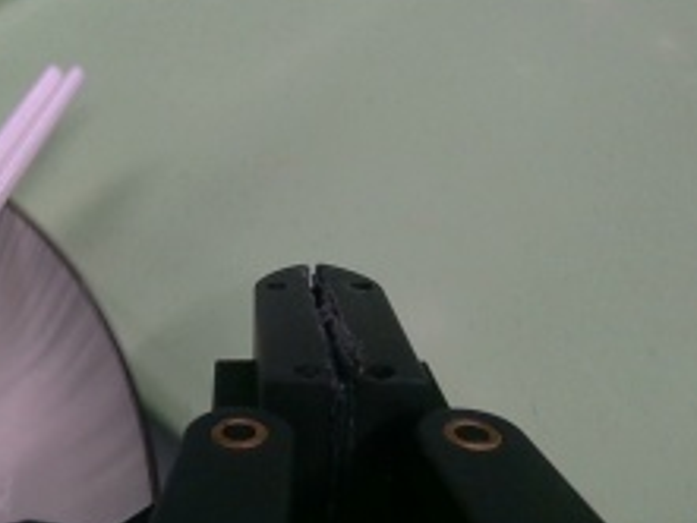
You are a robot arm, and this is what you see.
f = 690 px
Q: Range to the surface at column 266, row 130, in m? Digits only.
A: 0.187
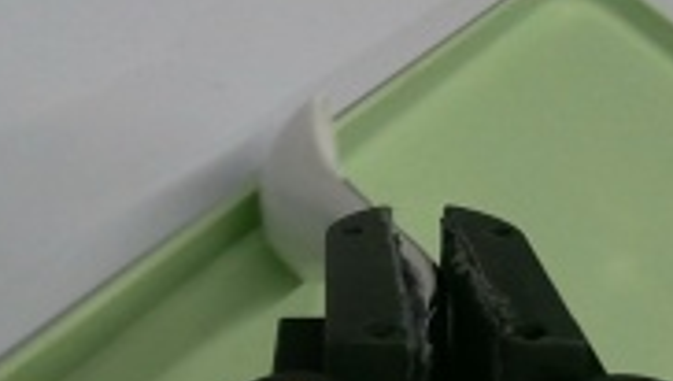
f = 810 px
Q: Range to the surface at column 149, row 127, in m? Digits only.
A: 0.214
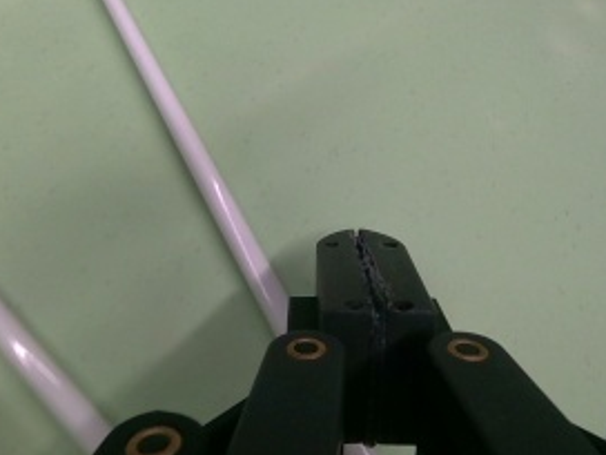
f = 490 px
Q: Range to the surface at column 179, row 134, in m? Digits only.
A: 0.125
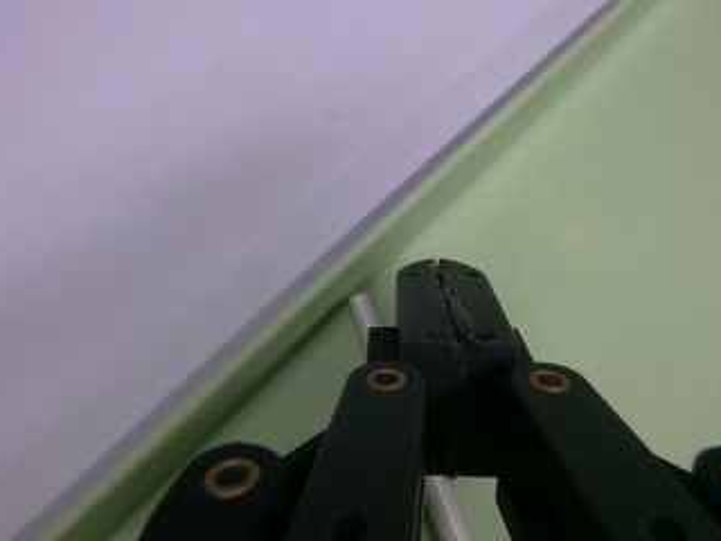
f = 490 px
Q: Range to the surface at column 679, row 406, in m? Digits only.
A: 0.113
